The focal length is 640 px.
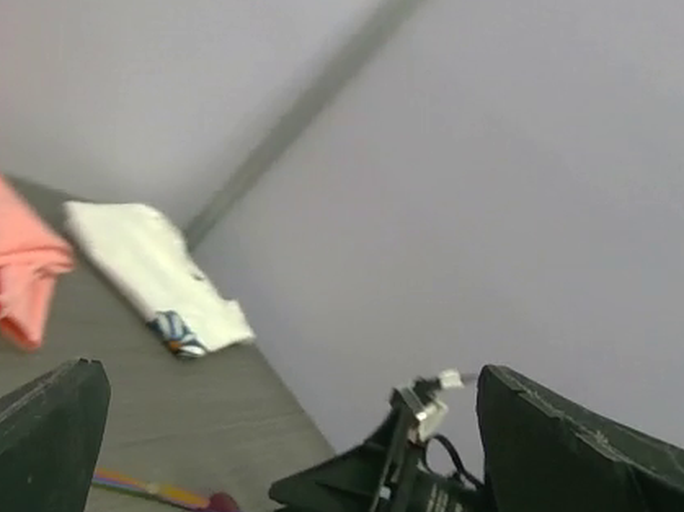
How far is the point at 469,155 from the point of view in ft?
3.066

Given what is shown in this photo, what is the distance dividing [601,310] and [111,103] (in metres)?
0.682

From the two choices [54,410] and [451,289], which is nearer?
[54,410]

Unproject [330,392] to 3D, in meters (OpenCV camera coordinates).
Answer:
(-0.018, 0.206, 0.957)

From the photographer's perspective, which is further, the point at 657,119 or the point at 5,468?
the point at 657,119

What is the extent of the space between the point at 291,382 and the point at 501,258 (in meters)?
0.365

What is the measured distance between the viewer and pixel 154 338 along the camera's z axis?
740 mm

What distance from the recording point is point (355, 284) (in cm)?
97.5

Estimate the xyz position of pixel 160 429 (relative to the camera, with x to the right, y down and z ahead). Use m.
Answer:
(-0.176, 0.169, 0.604)

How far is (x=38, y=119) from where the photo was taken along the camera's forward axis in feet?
2.527

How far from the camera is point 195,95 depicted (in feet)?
3.023

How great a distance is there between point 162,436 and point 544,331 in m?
0.510

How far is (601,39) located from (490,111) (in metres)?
0.162

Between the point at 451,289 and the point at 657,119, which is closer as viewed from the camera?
the point at 657,119

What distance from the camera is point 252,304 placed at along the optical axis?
40.93 inches

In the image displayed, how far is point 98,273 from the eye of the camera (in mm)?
760

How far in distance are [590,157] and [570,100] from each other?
8.3 centimetres

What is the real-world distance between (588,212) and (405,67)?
35.3 cm

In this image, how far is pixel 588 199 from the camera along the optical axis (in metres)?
0.850

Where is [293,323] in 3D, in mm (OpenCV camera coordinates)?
(-78, 107, 1004)

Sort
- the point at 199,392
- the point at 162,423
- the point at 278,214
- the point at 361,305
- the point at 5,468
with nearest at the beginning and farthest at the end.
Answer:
the point at 5,468
the point at 162,423
the point at 199,392
the point at 361,305
the point at 278,214

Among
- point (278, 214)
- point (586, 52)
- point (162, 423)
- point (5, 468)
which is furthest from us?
point (278, 214)

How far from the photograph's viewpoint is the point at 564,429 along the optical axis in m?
0.102
